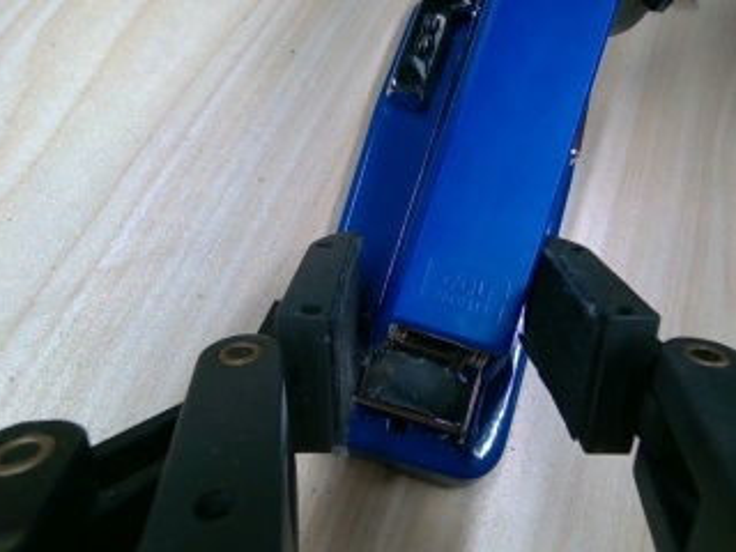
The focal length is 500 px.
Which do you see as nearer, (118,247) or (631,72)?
(118,247)

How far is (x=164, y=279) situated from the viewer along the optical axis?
0.12 metres

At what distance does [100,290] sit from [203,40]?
0.07m

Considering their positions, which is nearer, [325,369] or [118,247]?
[325,369]

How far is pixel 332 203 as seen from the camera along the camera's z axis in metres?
0.13

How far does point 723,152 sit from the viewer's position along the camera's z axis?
0.505 feet

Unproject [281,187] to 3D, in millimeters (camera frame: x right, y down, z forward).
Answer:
(-22, -23, 131)

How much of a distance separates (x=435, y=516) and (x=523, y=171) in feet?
0.25

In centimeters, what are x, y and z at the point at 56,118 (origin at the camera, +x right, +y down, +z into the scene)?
(-7.6, -3.9, 13.0)

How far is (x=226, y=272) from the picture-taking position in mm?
122

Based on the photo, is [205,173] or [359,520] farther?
[205,173]

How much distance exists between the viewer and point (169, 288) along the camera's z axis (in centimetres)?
11.9

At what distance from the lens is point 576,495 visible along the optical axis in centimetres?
11.4

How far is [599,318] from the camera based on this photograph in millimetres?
70

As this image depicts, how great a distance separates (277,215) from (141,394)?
0.167 ft

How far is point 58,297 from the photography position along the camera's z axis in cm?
11.6

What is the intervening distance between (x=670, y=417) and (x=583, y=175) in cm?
9.8
